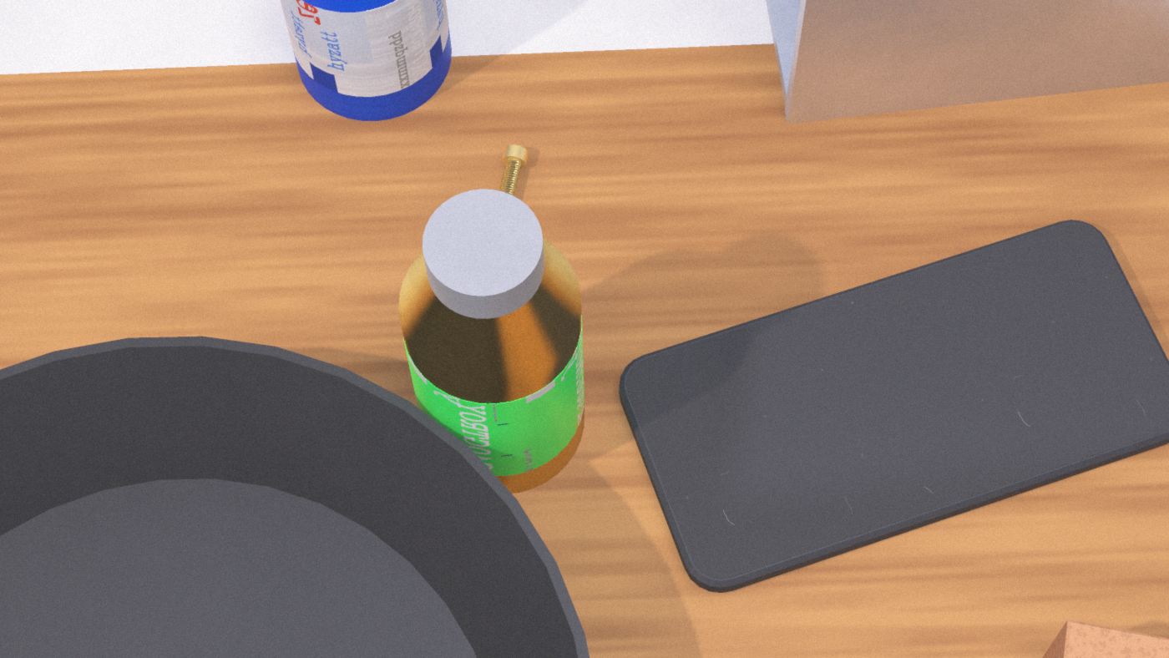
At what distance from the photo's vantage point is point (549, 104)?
0.67 meters

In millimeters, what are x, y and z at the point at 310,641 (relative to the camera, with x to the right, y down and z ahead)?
(-77, 88, 587)

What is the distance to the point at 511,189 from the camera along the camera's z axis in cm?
64.7

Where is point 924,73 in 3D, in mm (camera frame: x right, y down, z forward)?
(105, -79, 644)

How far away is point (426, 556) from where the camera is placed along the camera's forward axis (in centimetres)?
59.1

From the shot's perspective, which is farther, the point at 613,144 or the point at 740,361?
the point at 613,144

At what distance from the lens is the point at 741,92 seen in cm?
66.7

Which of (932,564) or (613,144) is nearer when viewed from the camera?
(932,564)

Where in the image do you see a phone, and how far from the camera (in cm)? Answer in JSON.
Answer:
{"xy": [897, 404], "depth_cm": 61.1}

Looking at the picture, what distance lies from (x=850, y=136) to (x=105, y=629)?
27.4cm

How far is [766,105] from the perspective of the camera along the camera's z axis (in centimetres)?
66.5

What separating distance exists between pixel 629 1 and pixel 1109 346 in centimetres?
19.2

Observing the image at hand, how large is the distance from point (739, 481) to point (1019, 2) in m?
0.16

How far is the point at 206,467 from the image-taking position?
1.987ft

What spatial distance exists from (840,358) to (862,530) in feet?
0.18

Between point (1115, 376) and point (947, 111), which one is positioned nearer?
point (1115, 376)

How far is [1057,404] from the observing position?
24.04 inches

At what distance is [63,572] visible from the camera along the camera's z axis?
0.60 metres
